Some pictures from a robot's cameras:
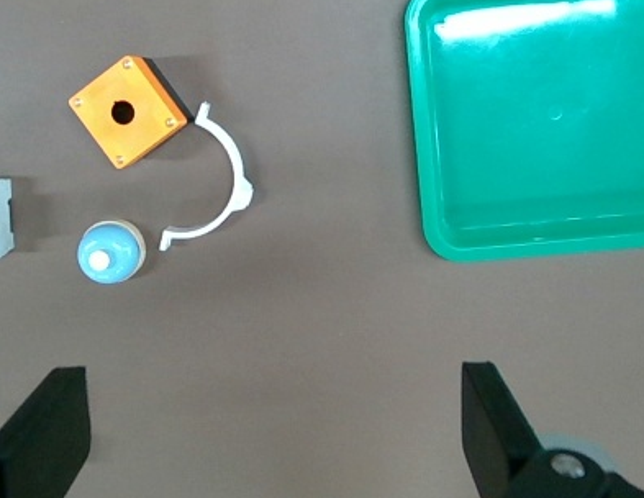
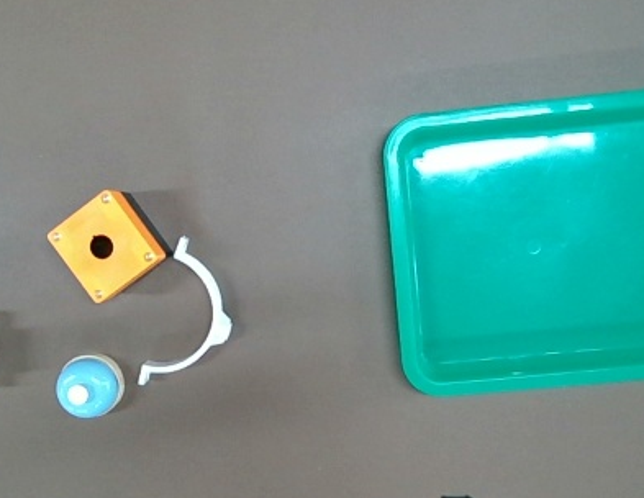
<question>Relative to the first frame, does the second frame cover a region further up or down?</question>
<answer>Up</answer>
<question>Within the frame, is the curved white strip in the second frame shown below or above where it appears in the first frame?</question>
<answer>Below</answer>
